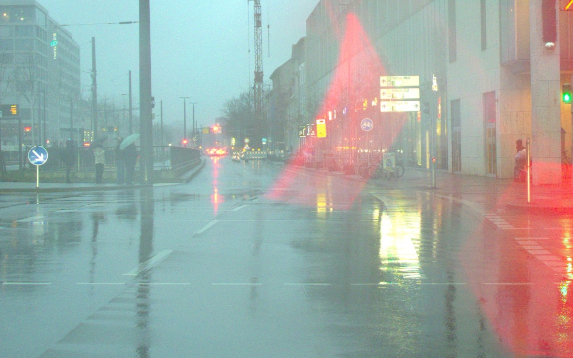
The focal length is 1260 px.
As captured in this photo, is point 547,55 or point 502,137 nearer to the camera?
point 547,55

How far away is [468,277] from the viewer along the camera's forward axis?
5635 cm

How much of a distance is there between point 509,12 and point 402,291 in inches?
539

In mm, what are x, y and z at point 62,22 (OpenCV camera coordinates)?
(-6968, -4825, 39243)

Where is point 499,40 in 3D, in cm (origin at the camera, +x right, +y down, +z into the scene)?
(893, -574, 5273)

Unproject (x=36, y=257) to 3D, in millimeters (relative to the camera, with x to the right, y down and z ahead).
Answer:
(-7778, 2418, 39393)

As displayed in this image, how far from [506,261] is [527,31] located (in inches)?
373

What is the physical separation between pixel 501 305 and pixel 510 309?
148 centimetres

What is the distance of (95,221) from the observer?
3970cm

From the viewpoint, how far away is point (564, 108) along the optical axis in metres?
44.9

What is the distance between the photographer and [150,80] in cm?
4557

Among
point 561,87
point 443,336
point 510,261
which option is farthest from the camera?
point 443,336

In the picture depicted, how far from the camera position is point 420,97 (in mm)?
56597

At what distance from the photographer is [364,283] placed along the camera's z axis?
56752 mm

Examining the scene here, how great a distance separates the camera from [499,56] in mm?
52570

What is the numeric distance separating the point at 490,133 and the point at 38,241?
22892mm

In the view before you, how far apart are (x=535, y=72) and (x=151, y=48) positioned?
15.6m

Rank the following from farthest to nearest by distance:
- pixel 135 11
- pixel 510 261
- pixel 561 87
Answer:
1. pixel 510 261
2. pixel 561 87
3. pixel 135 11

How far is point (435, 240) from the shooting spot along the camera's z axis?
186ft

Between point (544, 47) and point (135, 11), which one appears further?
point (544, 47)

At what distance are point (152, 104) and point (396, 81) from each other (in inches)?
586

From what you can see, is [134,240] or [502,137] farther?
[502,137]

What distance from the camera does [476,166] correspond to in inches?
2290
